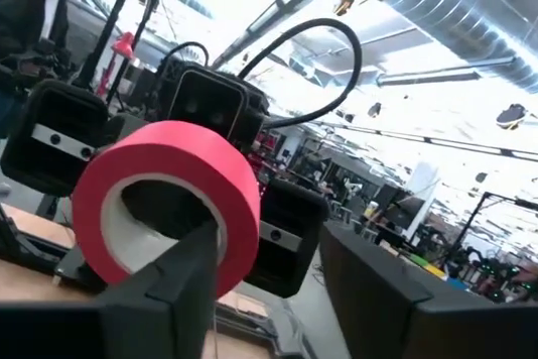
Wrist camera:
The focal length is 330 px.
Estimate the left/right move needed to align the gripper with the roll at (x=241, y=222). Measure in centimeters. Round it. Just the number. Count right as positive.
-1
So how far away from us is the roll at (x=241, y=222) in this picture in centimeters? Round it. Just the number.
11
